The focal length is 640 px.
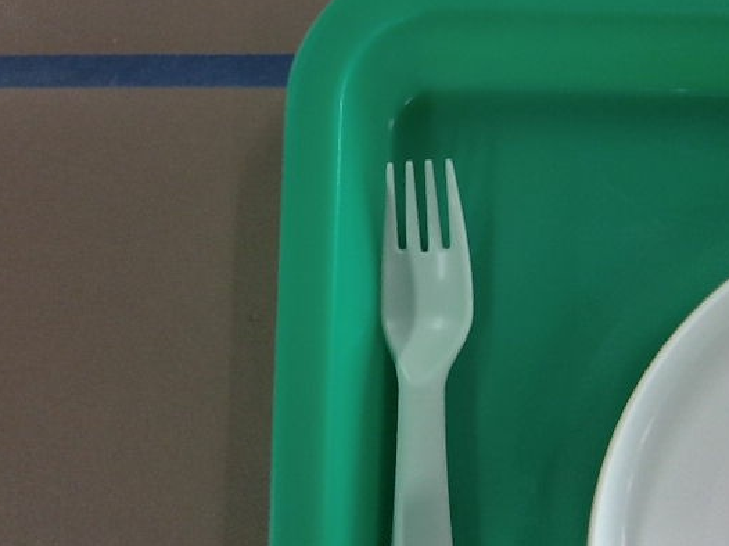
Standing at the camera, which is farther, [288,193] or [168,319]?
[168,319]

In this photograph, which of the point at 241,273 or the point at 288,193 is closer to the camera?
the point at 288,193

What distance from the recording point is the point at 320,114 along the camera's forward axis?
150mm

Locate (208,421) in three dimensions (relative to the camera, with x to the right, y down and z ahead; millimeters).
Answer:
(-44, 42, 185)

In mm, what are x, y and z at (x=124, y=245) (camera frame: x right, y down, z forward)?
(-69, -8, 188)

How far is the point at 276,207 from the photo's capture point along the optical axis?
184 mm

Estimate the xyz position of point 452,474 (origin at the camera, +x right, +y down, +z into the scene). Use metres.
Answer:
(0.024, 0.054, 0.173)

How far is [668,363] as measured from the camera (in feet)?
0.516

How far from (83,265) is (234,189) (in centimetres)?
4.9

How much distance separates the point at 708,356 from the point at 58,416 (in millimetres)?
178

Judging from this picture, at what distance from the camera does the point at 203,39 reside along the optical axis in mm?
187

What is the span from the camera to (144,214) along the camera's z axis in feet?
0.616

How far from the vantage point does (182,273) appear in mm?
186

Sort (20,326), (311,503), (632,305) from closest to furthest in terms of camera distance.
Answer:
(311,503), (632,305), (20,326)

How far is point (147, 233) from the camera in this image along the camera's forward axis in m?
0.188

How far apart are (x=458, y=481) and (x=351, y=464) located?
0.033 metres

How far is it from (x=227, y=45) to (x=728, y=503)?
184 mm

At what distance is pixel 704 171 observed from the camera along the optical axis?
0.169 m

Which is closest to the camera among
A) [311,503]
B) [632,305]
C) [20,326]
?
[311,503]

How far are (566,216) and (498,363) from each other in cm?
4.4

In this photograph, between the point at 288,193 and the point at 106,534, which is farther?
the point at 106,534

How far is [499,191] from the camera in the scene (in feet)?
0.572

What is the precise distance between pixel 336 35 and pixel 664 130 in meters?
0.091
